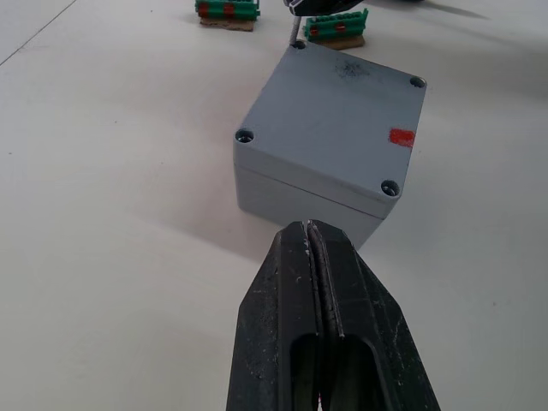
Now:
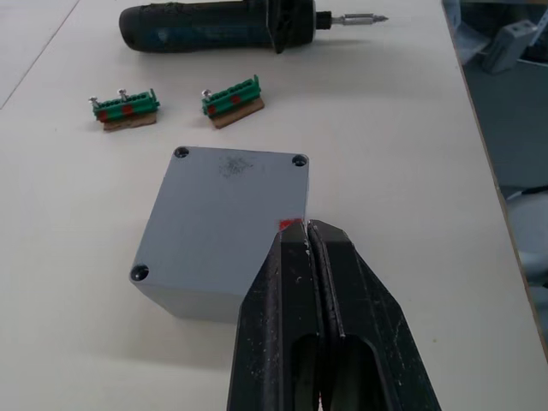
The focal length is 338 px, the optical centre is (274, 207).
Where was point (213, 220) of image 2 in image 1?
[324, 110]
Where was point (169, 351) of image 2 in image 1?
[231, 236]
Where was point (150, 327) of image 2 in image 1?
[216, 210]
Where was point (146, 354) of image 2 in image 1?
[208, 233]
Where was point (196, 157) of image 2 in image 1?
[312, 53]
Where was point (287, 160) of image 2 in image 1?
[405, 79]
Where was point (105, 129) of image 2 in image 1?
[201, 23]
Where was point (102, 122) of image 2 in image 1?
[199, 16]
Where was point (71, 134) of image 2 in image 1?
[166, 20]
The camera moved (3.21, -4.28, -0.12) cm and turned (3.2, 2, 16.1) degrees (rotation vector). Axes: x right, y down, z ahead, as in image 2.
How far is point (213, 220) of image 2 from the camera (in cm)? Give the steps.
Match in image 1: (324, 110)
Lens distortion: small
With the camera's turn undone = (324, 110) rotated by (-3.2, -2, -16.1) degrees = (286, 122)
Shift in y = 122 - 220 = -98 px
Pixels from centre = 122 - 207 = -85 px
Depth = (focal length × move down - pixels from centre × move ahead) / shift = (338 × (-4.28) - (-85) × (-0.12)) / (-98) = (-1446.64 - 10.2) / (-98) = -1456.84 / (-98) = 14.9 cm
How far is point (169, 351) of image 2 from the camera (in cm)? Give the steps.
Match in image 1: (231, 236)
Lens distortion: small
With the camera's turn undone = (231, 236) rotated by (-3.2, -2, -16.1) degrees = (231, 268)
Shift in y = 268 - 351 = -83 px
Pixels from centre = 268 - 207 = 61 px
Depth = (focal length × move down - pixels from centre × move ahead) / shift = (338 × (-4.28) - 61 × (-0.12)) / (-83) = (-1446.64 - (-7.32)) / (-83) = -1439.32 / (-83) = 17.3 cm
